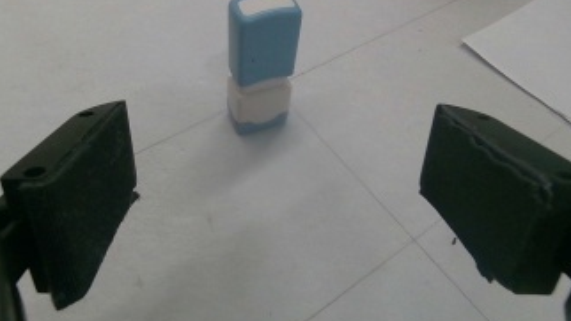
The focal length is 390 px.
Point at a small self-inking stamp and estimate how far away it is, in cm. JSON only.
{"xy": [265, 15], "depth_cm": 12.2}
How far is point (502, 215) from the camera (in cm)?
7.5
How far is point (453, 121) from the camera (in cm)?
8.8
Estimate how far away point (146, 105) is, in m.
0.175
